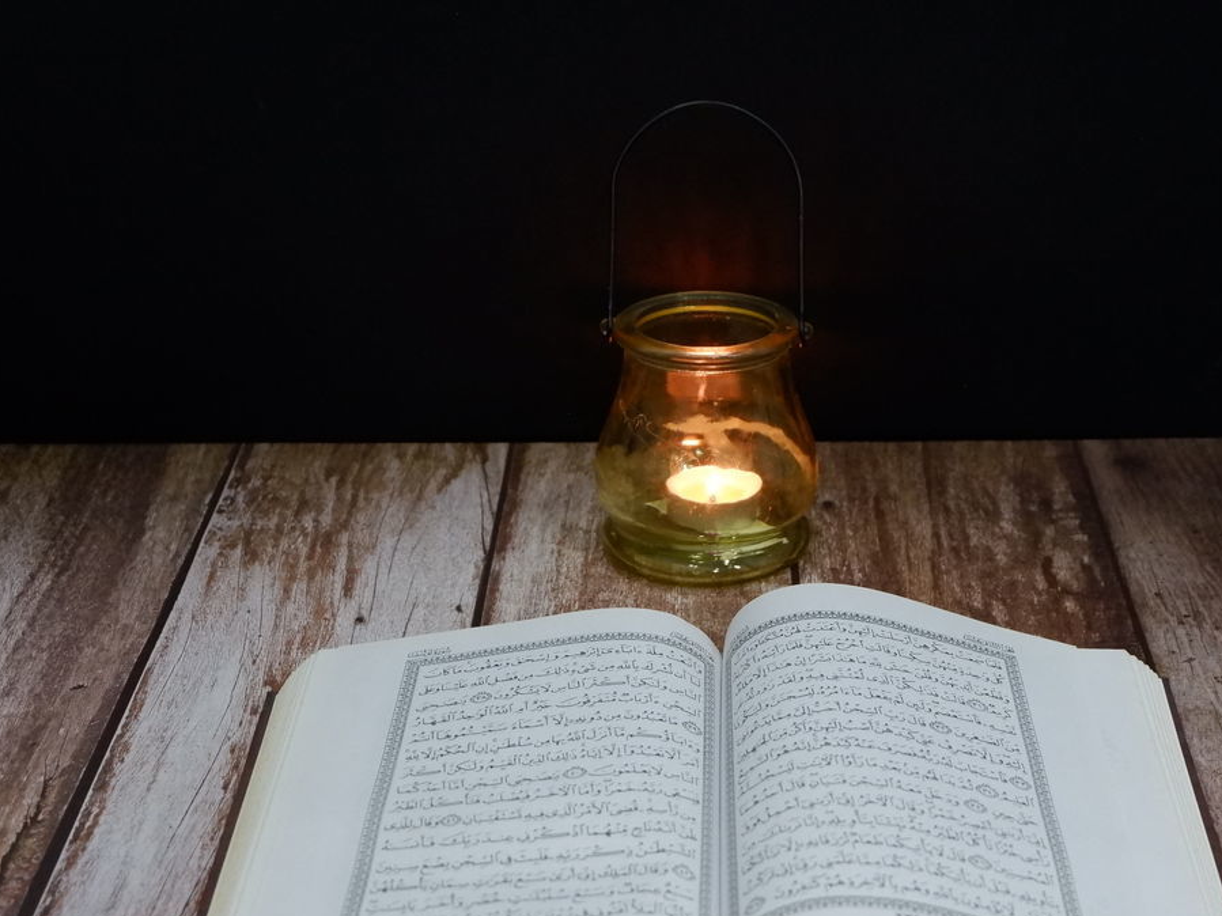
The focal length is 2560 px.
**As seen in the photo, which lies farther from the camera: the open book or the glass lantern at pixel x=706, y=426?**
the glass lantern

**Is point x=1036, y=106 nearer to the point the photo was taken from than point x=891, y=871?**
nope

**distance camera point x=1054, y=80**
approx. 109.4 centimeters

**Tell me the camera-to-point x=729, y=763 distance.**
approx. 88.4 centimeters

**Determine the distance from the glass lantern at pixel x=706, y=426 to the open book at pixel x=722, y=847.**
approx. 26.6 centimeters

